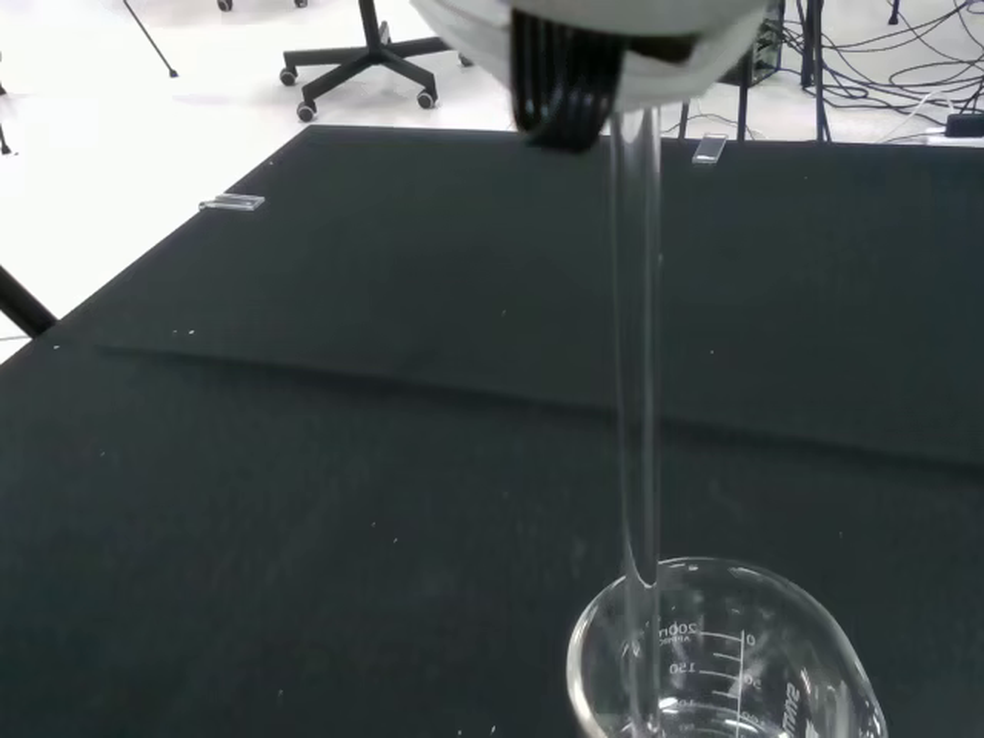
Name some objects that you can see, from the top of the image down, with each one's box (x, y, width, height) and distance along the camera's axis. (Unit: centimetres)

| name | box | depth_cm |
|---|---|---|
| black office chair | [280, 0, 170, 123] | 292.2 |
| clear plastic clip | [692, 134, 35, 32] | 68.6 |
| clear plastic clip | [198, 194, 66, 18] | 70.1 |
| glass beaker | [566, 558, 321, 180] | 25.4 |

